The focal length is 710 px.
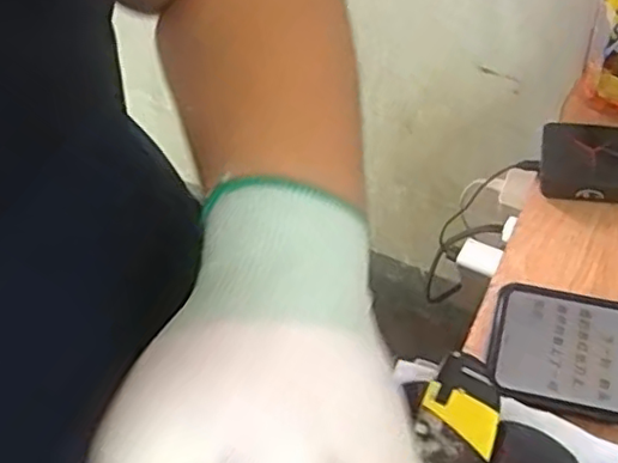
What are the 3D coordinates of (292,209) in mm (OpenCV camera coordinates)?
(-5, -8, 246)

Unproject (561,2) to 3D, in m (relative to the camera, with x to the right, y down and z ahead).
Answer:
(0.233, -0.212, 0.611)

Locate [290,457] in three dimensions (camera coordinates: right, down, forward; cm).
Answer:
(-0.3, 5.5, 18.4)

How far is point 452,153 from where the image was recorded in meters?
0.901

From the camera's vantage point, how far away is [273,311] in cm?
21.5

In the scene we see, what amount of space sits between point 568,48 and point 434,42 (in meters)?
0.155

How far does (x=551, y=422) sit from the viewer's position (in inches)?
14.27

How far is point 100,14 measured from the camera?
32.1 cm

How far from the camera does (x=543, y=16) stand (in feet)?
2.106

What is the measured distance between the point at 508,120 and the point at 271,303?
65.8 cm

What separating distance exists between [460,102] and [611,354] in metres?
0.437

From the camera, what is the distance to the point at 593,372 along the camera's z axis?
1.478 feet

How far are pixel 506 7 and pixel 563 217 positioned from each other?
9.76 inches

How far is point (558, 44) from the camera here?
666 millimetres

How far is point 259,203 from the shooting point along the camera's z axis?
24.5 centimetres

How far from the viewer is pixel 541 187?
1.749 feet

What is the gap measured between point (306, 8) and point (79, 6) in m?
0.100

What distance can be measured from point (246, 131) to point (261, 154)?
1.2 cm
